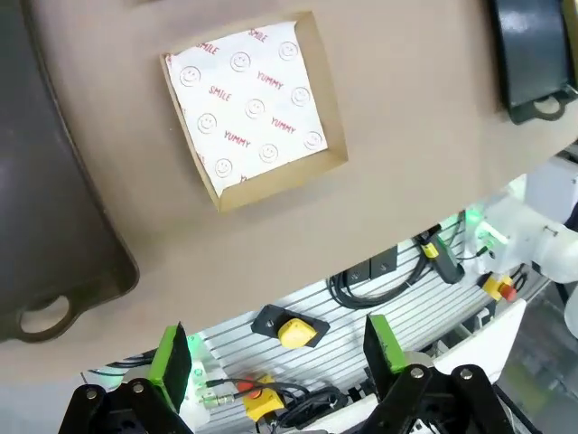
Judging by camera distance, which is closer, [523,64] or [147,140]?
[147,140]

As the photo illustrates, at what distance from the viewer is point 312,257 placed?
0.37 m

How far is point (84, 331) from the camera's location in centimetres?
31.4

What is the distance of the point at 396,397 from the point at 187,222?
0.868 feet

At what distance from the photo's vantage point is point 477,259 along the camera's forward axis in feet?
2.20

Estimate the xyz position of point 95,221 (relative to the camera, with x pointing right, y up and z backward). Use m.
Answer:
(-0.177, 0.001, -0.274)

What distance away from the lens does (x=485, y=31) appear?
1.049 ft

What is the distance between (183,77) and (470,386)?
0.28m

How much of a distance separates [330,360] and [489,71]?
63.2 centimetres

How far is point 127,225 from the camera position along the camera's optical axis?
289 mm

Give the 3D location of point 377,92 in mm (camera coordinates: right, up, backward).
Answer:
(98, 136, -315)

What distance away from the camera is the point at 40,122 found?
0.22m

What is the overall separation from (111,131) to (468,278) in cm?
82.6

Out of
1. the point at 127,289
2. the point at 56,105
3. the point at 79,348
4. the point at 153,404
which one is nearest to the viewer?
the point at 153,404

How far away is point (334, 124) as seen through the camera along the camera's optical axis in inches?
11.33

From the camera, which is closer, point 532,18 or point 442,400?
point 442,400

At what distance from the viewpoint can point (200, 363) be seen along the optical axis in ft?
1.79

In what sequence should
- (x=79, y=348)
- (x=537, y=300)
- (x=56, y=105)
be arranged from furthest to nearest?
1. (x=537, y=300)
2. (x=79, y=348)
3. (x=56, y=105)

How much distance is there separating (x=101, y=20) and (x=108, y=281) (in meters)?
0.24

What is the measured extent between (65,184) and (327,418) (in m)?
0.75

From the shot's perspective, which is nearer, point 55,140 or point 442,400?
point 442,400

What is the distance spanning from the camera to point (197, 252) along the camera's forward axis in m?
0.32

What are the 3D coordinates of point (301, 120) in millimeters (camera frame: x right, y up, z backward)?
(17, 97, -299)
